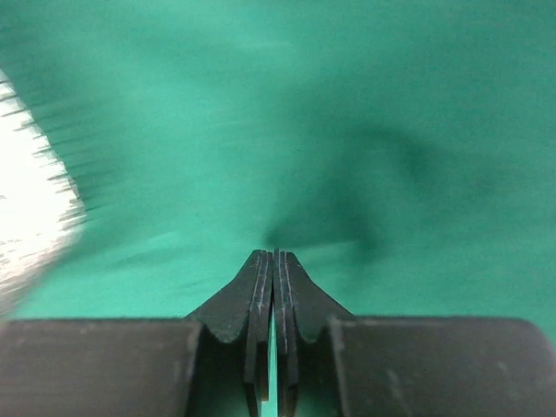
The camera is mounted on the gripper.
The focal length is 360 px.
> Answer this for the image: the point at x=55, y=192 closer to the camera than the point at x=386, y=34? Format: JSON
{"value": false}
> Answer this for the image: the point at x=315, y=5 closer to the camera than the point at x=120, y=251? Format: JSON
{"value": true}
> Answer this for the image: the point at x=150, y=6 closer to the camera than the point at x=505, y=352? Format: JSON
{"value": false}
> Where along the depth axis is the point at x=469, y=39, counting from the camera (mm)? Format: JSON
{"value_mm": 103}
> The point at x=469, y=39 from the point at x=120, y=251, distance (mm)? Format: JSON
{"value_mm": 161}
